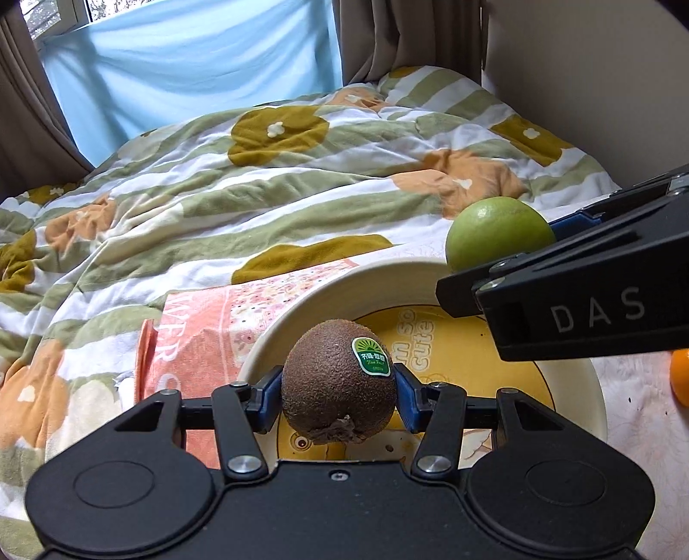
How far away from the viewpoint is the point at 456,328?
0.192 m

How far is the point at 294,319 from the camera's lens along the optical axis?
0.581 feet

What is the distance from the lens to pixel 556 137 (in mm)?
650

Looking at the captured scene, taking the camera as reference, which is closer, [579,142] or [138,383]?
[138,383]

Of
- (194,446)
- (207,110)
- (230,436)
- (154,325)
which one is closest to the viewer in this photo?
(230,436)

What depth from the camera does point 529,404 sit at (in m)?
0.085

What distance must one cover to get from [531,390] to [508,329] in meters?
0.130

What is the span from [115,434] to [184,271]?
519 millimetres

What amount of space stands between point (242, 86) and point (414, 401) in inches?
53.16

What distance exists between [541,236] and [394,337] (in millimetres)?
109

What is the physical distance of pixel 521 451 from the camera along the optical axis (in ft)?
0.197

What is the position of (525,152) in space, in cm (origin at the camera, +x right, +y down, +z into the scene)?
(47.7, -37.7, 66.1)

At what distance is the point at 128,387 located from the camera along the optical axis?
374 mm

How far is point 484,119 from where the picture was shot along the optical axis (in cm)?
78.1

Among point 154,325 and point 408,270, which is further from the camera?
point 154,325

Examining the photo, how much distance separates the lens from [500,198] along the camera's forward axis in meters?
0.119

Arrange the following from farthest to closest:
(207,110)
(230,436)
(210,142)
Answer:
(207,110)
(210,142)
(230,436)

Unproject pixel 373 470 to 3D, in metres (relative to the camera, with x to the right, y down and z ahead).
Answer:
(0.007, 0.037, 0.062)

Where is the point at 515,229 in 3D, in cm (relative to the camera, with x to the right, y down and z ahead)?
(6.9, -2.7, 11.1)

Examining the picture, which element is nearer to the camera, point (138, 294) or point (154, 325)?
point (154, 325)

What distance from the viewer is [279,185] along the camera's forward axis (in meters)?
0.610

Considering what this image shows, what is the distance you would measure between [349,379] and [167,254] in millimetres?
567

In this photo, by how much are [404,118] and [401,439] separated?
0.791 meters
